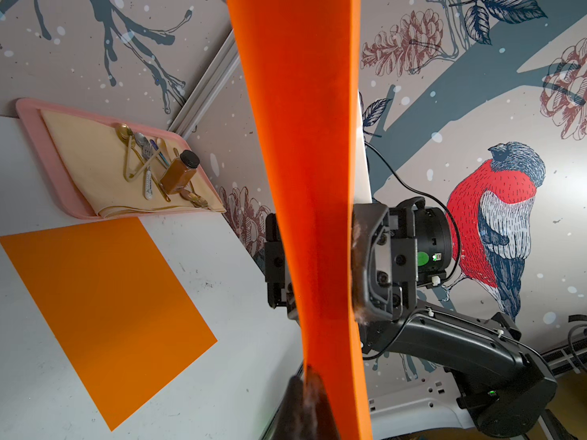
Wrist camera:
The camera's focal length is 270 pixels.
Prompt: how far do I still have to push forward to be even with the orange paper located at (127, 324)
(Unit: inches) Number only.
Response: 10.2

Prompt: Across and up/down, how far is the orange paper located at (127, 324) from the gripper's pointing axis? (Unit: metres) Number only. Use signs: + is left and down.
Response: [0.280, 0.227]

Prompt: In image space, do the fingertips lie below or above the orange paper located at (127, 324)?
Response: below

